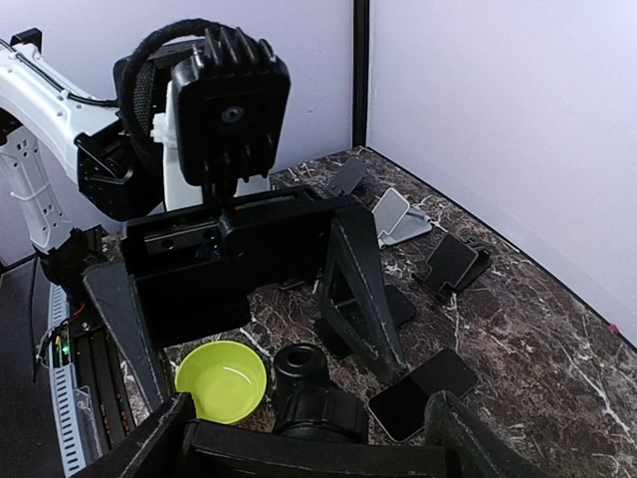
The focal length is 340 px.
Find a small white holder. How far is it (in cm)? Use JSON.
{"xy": [396, 228], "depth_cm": 61.9}
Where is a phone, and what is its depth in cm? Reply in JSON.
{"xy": [396, 407], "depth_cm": 37.9}
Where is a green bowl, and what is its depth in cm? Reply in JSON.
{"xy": [224, 377], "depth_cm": 41.0}
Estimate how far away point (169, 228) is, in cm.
14.8
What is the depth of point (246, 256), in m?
0.153
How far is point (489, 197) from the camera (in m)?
0.639
